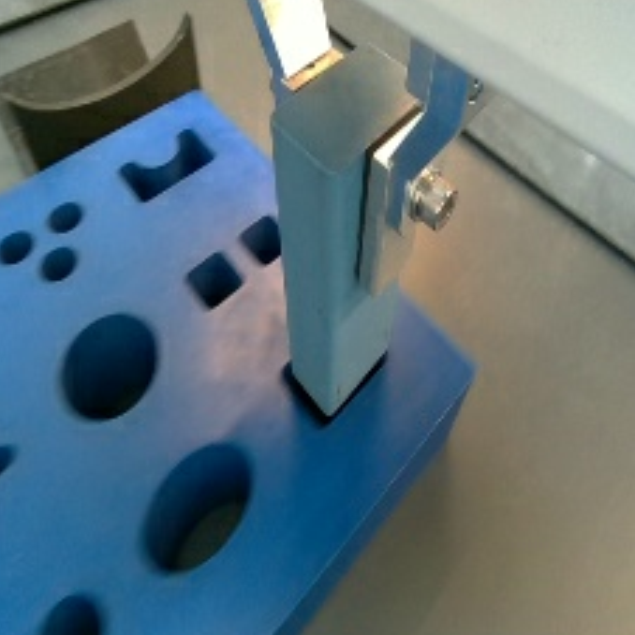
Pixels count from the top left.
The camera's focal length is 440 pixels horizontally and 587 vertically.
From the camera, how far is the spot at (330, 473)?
About 17.3 cm from the camera.

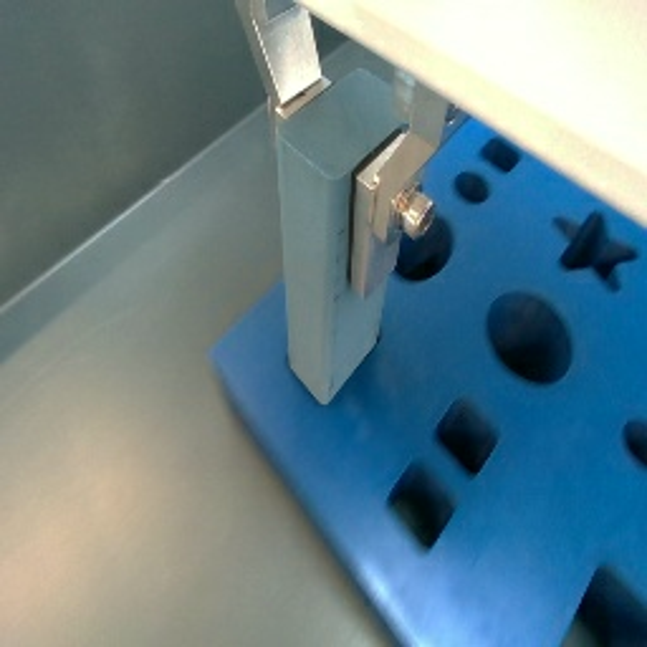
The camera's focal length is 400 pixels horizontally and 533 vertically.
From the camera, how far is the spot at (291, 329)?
About 17.5 cm from the camera.

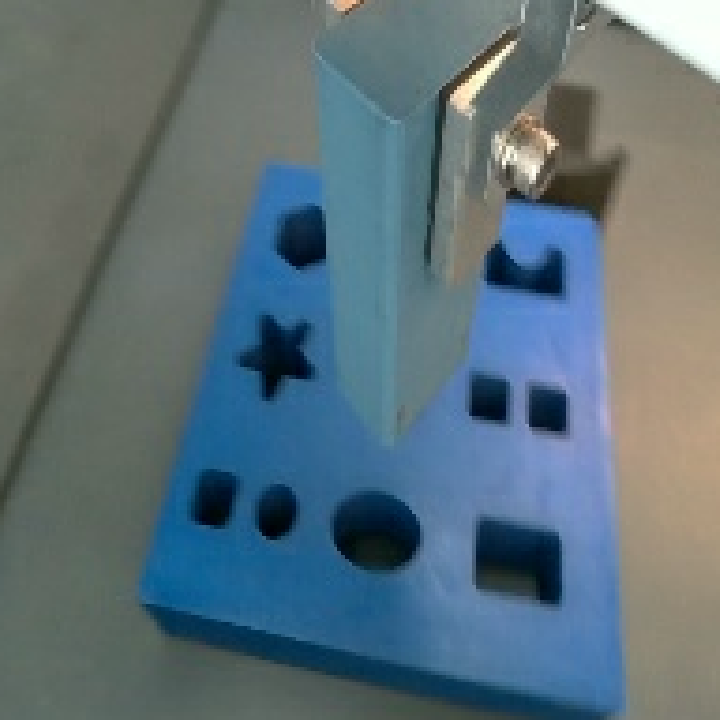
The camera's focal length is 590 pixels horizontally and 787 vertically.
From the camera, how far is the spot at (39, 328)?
About 39.1 cm from the camera.

